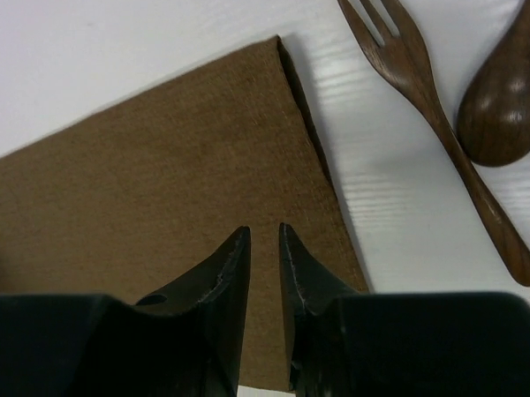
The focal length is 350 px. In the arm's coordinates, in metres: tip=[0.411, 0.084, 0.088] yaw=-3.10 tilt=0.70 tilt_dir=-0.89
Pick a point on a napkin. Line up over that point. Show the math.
Napkin: pixel (112, 205)
Where the gripper would land: (313, 190)
Error right in the image ~ -0.175 m
Error up in the image ~ -0.038 m
Image right, in the arm's axes = (cos(yaw), sin(yaw)) = (cos(-3.10), sin(-3.10)) = (-0.999, -0.042)
Image up, in the arm's axes = (-sin(yaw), cos(yaw)) = (0.042, -0.999)
Move = error right * image right + error up * image up = -0.175 * (-0.999, -0.042) + (-0.038) * (0.042, -0.999) = (0.173, 0.045) m
Target = tip + move = (0.411, 0.084) + (0.173, 0.045) = (0.584, 0.129) m
Length of the move = sqrt(0.173**2 + 0.045**2) = 0.179 m
Already lined up (within 0.02 m)? 0.179 >= 0.02, so no
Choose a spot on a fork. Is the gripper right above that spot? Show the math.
Fork: pixel (401, 59)
Where the gripper would land: (313, 190)
Error right in the image ~ 0.042 m
Error up in the image ~ 0.070 m
Image right, in the arm's axes = (cos(yaw), sin(yaw)) = (cos(-3.10), sin(-3.10)) = (-0.999, -0.042)
Image up, in the arm's axes = (-sin(yaw), cos(yaw)) = (0.042, -0.999)
Move = error right * image right + error up * image up = 0.042 * (-0.999, -0.042) + 0.070 * (0.042, -0.999) = (-0.039, -0.072) m
Target = tip + move = (0.411, 0.084) + (-0.039, -0.072) = (0.372, 0.012) m
Length of the move = sqrt((-0.039)**2 + (-0.072)**2) = 0.082 m
Lined up (within 0.02 m)? 0.082 >= 0.02, so no
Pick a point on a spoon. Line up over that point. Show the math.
Spoon: pixel (509, 99)
Where the gripper would land: (313, 190)
Error right in the image ~ 0.085 m
Error up in the image ~ 0.054 m
Image right, in the arm's axes = (cos(yaw), sin(yaw)) = (cos(-3.10), sin(-3.10)) = (-0.999, -0.042)
Image up, in the arm's axes = (-sin(yaw), cos(yaw)) = (0.042, -0.999)
Move = error right * image right + error up * image up = 0.085 * (-0.999, -0.042) + 0.054 * (0.042, -0.999) = (-0.083, -0.058) m
Target = tip + move = (0.411, 0.084) + (-0.083, -0.058) = (0.328, 0.026) m
Length of the move = sqrt((-0.083)**2 + (-0.058)**2) = 0.101 m
Already lined up (within 0.02 m)? 0.101 >= 0.02, so no
